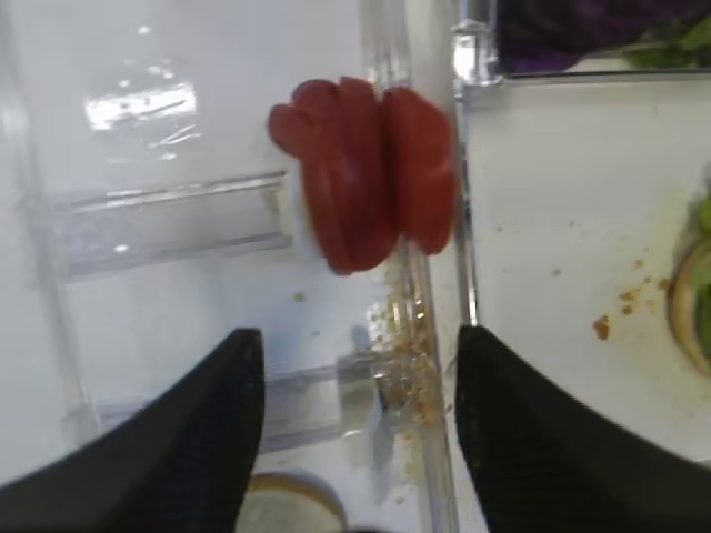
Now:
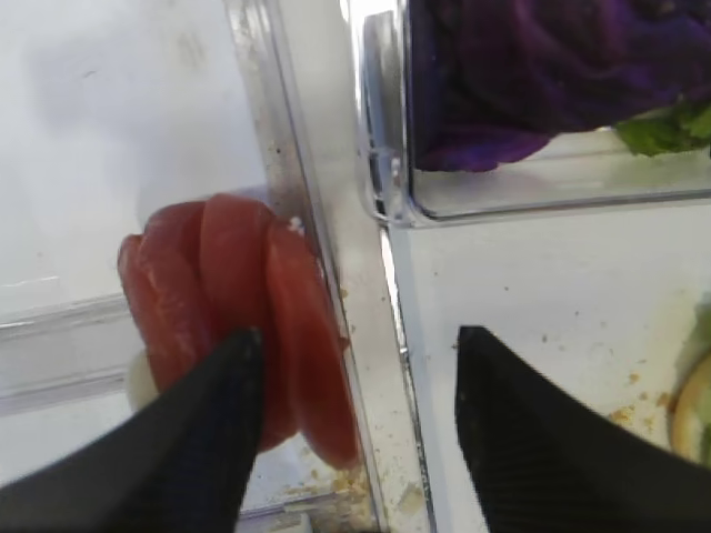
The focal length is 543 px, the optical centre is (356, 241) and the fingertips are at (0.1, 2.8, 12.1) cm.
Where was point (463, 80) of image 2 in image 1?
[523, 9]
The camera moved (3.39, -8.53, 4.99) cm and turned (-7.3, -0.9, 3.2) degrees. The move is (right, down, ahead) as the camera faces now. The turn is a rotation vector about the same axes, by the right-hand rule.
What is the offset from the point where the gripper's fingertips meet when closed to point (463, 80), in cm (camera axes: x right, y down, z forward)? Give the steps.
Same point in image 1: (523, 9)
Lens distortion: small
With the camera's turn undone = (523, 9) rotated by (7.3, 0.9, -3.2) degrees = (528, -90)
Shift in y = -90 - 80 = -170 px
Pixels from centre = -90 - 241 = -331 px
Depth = (focal length · move down - pixels from centre · move ahead) / shift = (543 · (-8.53) - (-331) · 4.99) / (-170) = (-4631.79 - (-1651.69)) / (-170) = -2980.1 / (-170) = 17.5 cm
Right of the camera = (x - centre x) · depth / focal length = (463 - 356) · 17.5 / 543 = 3.4 cm
Down from the camera = (y - centre y) · depth / focal length = (80 - 241) · 17.5 / 543 = -5.2 cm
From the fingertips = (right, down, depth) - fingertips = (3.4, -5.2, 17.5) - (0.1, 2.8, 12.1) = (3.3, -8.0, 5.4) cm
Between the fingers? no
